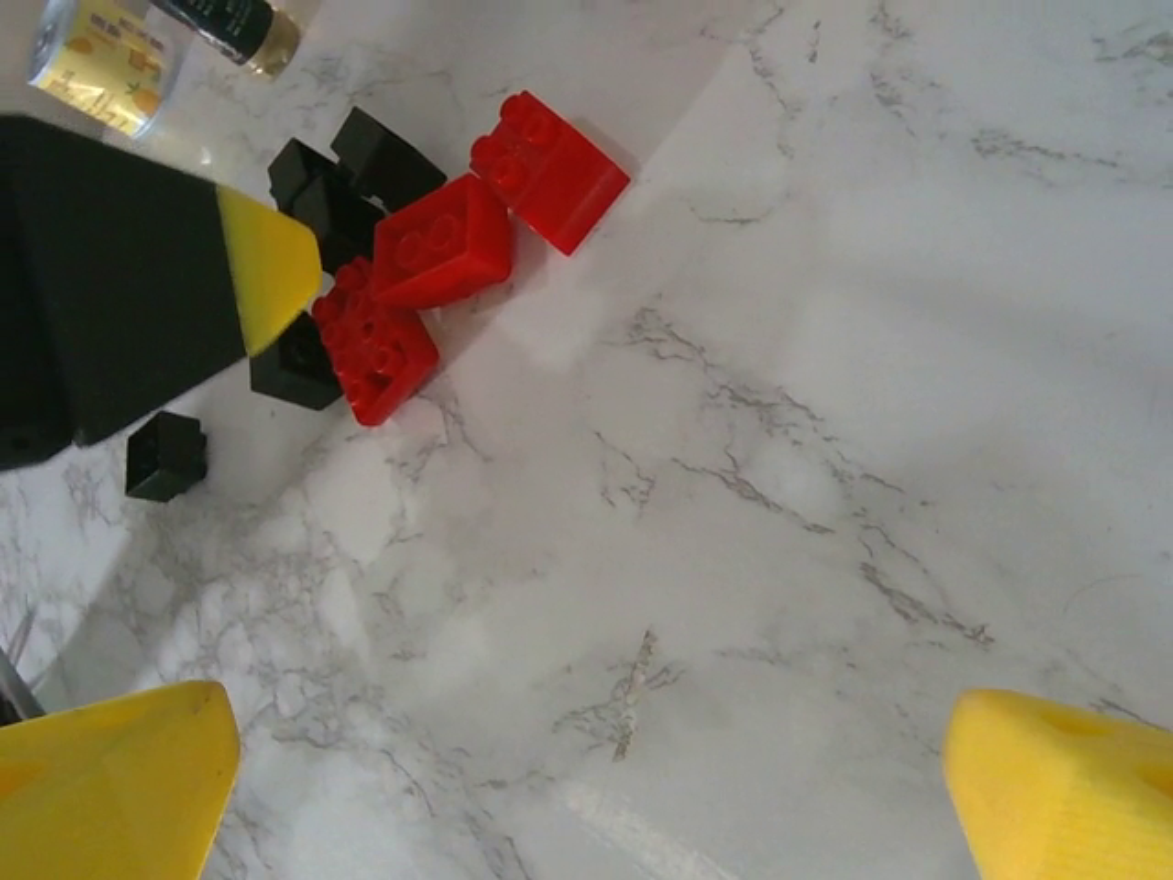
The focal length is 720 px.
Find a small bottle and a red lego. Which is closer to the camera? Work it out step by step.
Small bottle: at (250, 32), depth: about 37.2 cm
Red lego: at (543, 169), depth: about 22.3 cm
Depths: 22.3 < 37.2
Closer to the camera: red lego
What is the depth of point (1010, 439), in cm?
15.1
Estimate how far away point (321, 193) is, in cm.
27.3
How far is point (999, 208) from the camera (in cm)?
16.3
